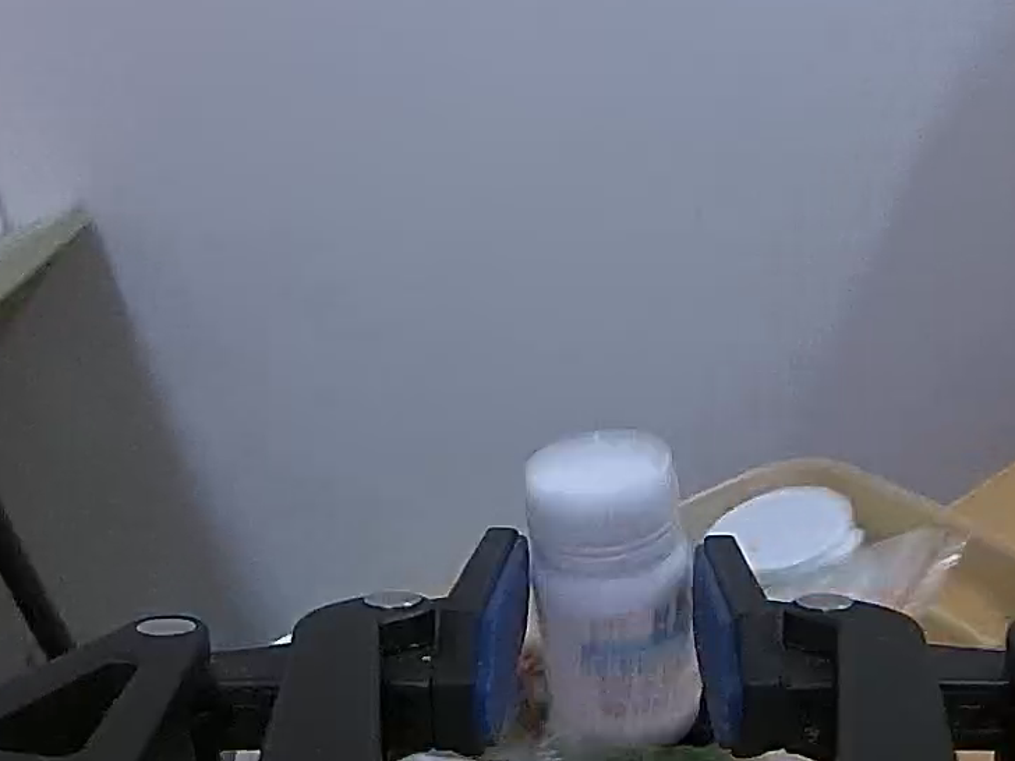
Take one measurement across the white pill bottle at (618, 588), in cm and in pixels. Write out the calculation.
True span ≈ 2.1 cm
Edge pixels: (534, 594), (692, 583)
Apparent span = √((692 − 534)² + (594 − 583)²) = 158 px
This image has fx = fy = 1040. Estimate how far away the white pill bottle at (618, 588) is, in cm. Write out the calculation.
Distance = focal length × true span ÷ apparent span = 1040 × 2.1 ÷ 158 = 13.8 cm
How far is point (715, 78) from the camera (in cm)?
86.9
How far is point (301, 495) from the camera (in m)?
0.802
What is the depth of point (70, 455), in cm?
72.5
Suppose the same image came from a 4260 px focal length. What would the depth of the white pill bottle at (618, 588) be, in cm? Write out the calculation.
Distance = focal length × true span ÷ apparent span = 4260 × 2.1 ÷ 158 = 56.6 cm
